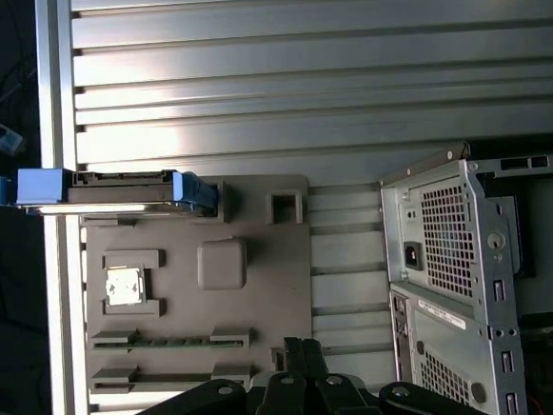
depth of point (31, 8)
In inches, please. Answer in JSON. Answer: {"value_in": 47.6}
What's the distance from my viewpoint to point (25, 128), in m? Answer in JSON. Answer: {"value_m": 1.193}
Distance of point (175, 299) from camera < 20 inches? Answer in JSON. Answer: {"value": true}
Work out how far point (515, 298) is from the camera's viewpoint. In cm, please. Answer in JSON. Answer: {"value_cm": 21.6}
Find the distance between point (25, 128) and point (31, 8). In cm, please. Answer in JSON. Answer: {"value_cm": 39.9}
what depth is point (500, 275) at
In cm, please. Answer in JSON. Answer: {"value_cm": 20.3}
